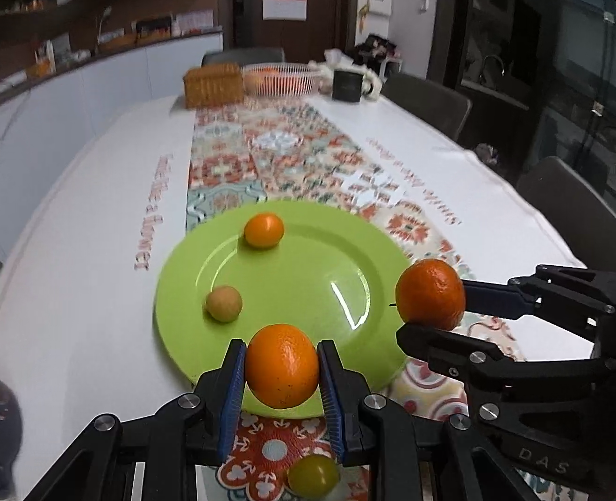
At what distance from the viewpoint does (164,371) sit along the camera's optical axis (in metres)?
0.177

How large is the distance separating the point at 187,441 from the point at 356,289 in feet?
0.650

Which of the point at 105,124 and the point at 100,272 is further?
the point at 105,124

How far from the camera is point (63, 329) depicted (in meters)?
0.185

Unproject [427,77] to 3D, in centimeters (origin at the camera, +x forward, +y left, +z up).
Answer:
(150.6, -79.6, 112.5)

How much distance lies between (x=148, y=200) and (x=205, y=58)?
101.8cm

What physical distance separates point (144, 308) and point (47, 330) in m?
0.112

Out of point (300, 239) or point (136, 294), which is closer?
point (136, 294)

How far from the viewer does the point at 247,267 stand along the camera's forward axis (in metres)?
0.250

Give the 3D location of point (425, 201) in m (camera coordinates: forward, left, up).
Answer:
(0.372, -0.163, 0.069)

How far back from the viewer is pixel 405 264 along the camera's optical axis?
24.8cm

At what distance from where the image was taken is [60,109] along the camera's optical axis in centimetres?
88.7

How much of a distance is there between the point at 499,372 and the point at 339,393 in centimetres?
5.9

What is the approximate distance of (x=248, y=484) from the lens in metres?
0.128

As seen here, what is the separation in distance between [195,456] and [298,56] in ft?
7.965

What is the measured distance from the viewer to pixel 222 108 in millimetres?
643

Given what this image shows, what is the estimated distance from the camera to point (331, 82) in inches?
30.21

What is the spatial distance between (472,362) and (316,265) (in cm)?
17.9

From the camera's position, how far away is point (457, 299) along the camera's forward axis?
0.407 ft

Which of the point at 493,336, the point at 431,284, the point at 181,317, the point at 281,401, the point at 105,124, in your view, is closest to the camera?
the point at 281,401

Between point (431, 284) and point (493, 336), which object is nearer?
point (431, 284)

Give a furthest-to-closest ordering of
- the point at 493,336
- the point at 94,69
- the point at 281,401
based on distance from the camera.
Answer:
the point at 94,69
the point at 493,336
the point at 281,401

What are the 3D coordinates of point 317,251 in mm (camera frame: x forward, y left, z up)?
(271, -9, -1)
